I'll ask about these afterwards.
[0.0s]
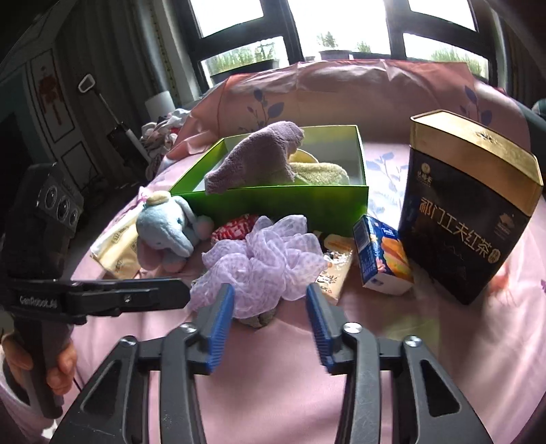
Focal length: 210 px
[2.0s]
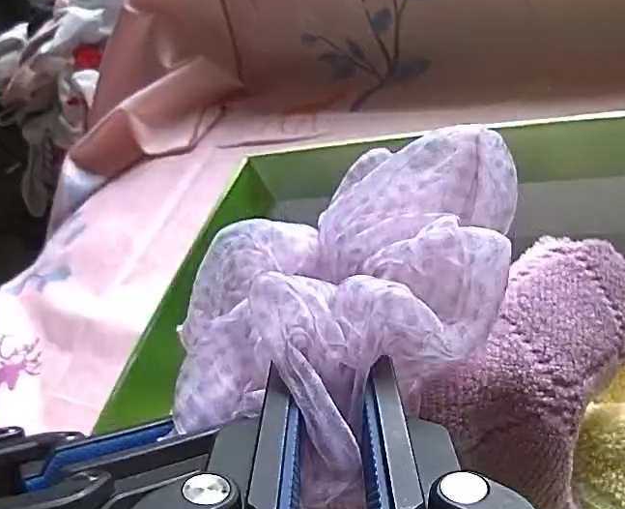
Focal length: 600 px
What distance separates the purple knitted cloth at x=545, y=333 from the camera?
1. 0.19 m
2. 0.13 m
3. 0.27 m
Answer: 2
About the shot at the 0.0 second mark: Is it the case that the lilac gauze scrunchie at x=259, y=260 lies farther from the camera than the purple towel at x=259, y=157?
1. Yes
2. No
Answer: 2
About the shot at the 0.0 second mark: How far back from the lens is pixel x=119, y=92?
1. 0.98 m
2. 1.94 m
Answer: 1
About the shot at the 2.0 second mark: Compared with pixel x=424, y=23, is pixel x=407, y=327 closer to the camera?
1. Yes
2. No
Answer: 1
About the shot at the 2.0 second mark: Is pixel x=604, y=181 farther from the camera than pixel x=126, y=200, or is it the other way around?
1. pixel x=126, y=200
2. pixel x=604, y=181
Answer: 1
